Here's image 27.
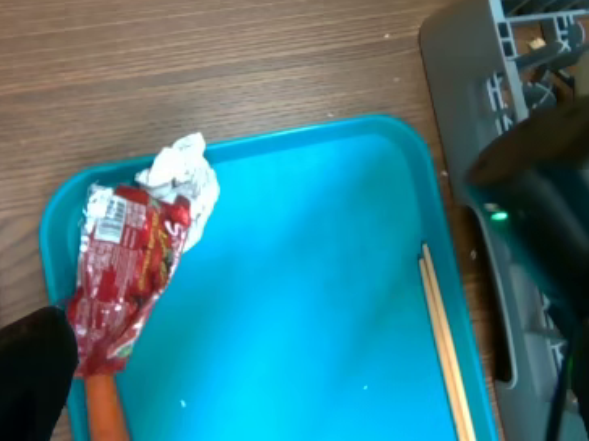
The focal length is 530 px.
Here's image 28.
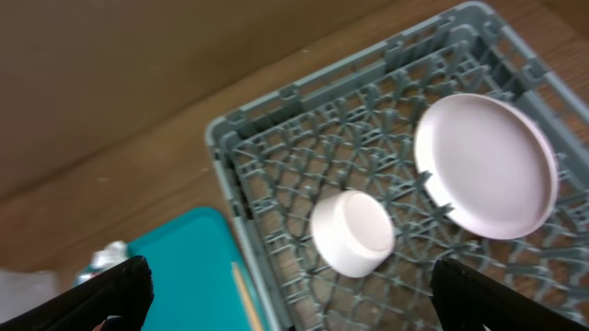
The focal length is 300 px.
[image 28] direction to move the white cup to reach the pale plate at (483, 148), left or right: right
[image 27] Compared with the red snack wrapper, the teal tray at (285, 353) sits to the right in the photo.
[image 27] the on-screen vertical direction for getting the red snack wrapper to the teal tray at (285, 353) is down
